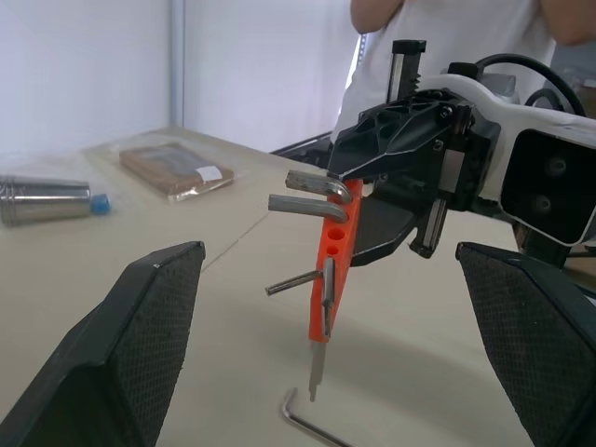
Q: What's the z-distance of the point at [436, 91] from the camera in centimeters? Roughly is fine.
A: 17 cm
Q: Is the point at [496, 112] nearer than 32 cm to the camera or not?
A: yes
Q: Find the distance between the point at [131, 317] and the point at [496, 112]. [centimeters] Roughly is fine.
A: 17 cm
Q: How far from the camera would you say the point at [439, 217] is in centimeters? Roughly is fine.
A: 18 cm
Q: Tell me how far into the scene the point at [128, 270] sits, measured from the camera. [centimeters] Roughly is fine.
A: 7 cm
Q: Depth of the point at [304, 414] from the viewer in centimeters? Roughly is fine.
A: 29 cm
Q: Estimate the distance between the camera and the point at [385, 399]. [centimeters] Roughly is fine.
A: 31 cm
